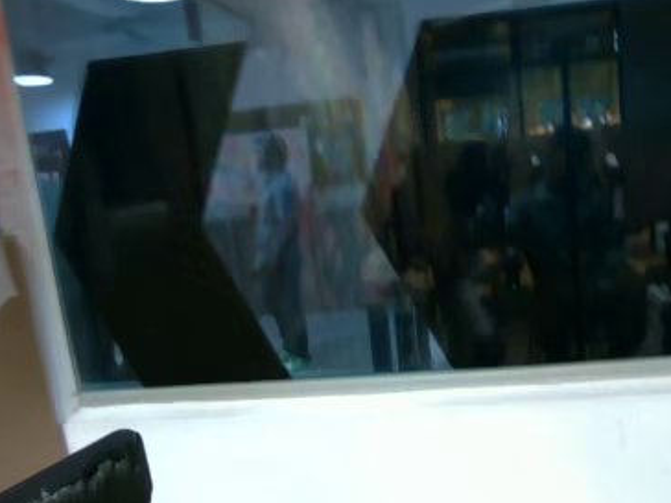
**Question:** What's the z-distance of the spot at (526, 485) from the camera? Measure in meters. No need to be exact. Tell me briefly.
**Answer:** The camera sees the spot at (526, 485) at a depth of 0.71 meters.

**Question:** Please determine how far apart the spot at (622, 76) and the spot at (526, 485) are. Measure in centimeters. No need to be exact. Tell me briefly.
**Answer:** The straight-line distance between the spot at (622, 76) and the spot at (526, 485) is 50 centimeters.

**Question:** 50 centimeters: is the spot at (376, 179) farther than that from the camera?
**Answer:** Yes

